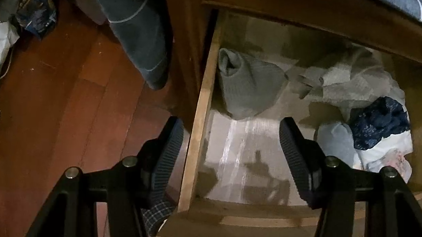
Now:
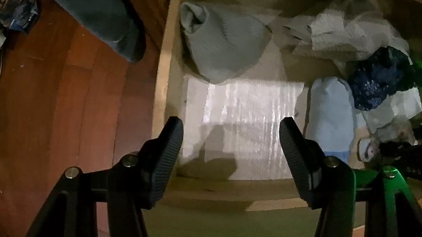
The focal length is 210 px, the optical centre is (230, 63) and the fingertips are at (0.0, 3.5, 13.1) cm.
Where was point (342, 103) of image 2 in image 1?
[343, 143]
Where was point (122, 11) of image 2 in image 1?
[162, 45]
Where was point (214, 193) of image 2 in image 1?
[230, 211]
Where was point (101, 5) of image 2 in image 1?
[147, 37]
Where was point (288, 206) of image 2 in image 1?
[295, 224]
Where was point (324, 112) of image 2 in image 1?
[328, 149]
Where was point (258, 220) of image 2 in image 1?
[267, 233]
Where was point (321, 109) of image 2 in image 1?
[326, 147]
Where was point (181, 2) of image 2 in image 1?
[219, 48]
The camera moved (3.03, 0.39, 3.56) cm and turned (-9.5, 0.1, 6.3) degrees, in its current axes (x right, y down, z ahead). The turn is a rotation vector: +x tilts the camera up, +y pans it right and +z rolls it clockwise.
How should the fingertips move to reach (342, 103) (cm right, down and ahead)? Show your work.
Same point in image 1: (343, 143)
Lens distortion: too large to triangulate
Depth by eye ≈ 19.5 cm
Right of the camera ≈ 11.7 cm
Down from the camera ≈ 4.2 cm
Offset = (right, down, depth) − fingertips = (11.7, 4.2, 19.5) − (0.0, 3.5, 13.1) = (11.7, 0.7, 6.4) cm
Between the fingers? no
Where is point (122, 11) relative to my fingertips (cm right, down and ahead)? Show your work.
Same point in image 1: (162, 45)
Lens distortion: too large to triangulate
Depth by eye ≈ 20.2 cm
Right of the camera ≈ -11.7 cm
Down from the camera ≈ -5.6 cm
Offset = (right, down, depth) − fingertips = (-11.7, -5.6, 20.2) − (0.0, 3.5, 13.1) = (-11.7, -9.1, 7.1) cm
Between the fingers? no
